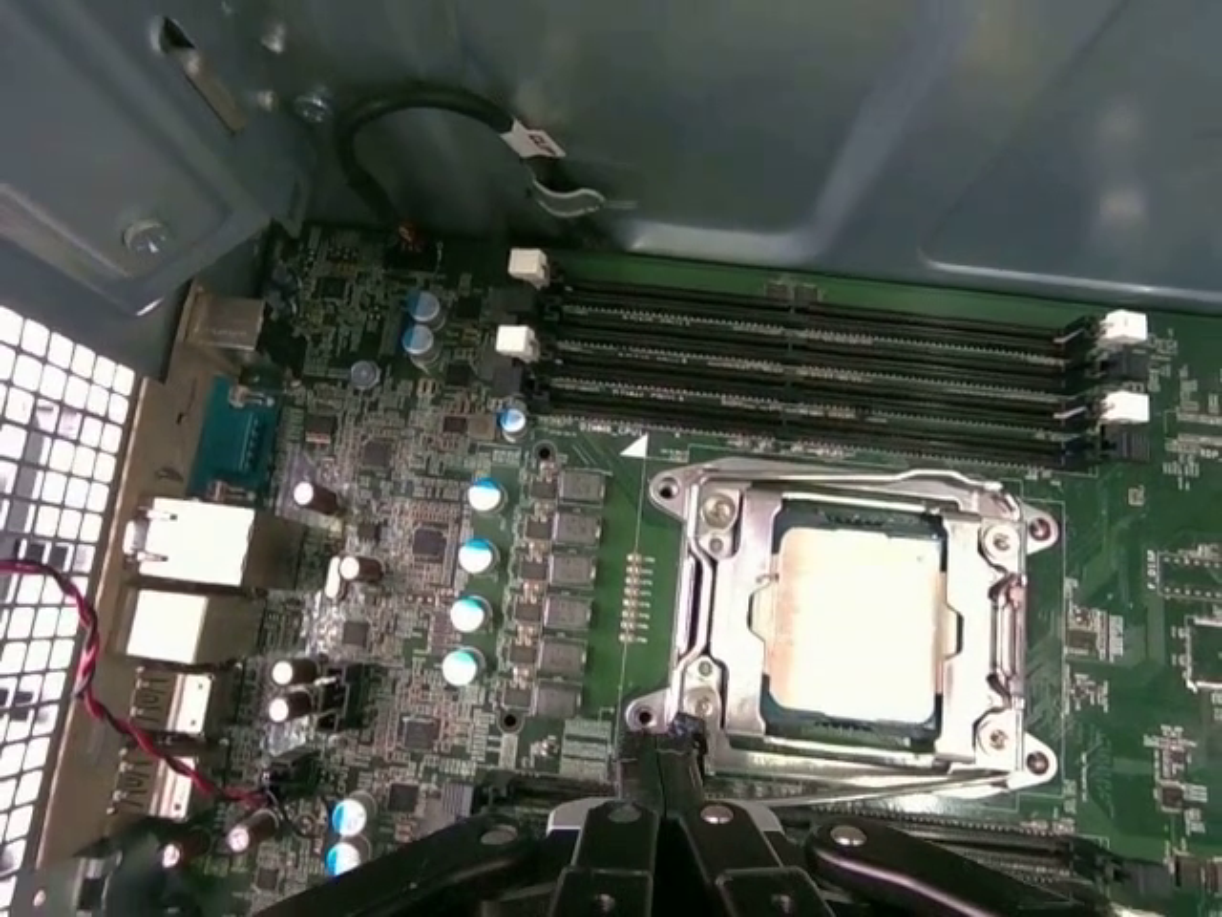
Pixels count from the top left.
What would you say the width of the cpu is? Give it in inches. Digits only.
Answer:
1.8
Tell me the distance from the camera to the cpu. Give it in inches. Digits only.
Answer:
7.1
